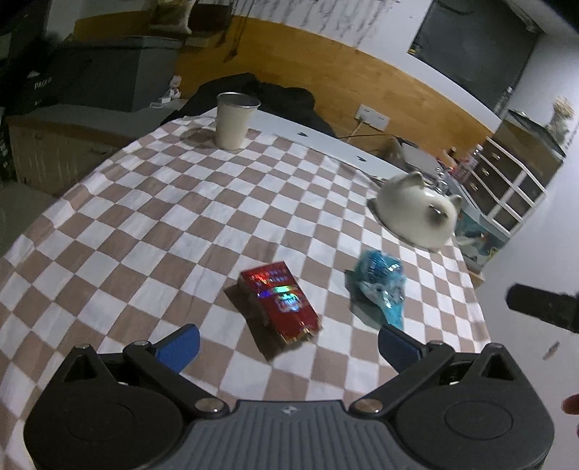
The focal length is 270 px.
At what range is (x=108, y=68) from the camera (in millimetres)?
796

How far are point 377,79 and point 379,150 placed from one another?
0.394m

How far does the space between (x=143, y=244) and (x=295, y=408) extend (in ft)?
0.924

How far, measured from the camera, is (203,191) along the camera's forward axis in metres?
0.379

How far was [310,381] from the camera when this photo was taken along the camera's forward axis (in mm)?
241

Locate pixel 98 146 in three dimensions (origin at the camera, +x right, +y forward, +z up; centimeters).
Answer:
(-82.3, 86.6, 50.5)

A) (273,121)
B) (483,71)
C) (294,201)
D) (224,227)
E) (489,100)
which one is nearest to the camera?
(224,227)

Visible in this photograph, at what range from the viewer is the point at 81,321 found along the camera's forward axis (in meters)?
0.193

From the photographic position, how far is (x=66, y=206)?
0.257 meters

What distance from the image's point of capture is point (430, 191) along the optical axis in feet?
1.430

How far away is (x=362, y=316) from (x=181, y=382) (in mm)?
278

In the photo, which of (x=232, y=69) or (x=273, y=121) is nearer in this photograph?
(x=273, y=121)

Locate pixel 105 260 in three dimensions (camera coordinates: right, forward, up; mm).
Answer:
(-200, 245, 3)

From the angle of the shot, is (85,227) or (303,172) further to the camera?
(303,172)

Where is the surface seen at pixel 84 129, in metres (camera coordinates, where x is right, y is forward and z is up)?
(-0.887, 0.806, 0.581)

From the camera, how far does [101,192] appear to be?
0.307 m

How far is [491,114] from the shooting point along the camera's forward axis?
101.2 cm

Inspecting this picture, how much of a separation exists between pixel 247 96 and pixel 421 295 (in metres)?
0.481

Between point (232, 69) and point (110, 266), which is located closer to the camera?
point (110, 266)

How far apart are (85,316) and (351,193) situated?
19.40 inches

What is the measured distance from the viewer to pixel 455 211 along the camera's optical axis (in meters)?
0.454

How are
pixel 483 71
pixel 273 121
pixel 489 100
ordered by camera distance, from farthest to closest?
1. pixel 489 100
2. pixel 483 71
3. pixel 273 121

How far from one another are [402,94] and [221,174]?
1.185m
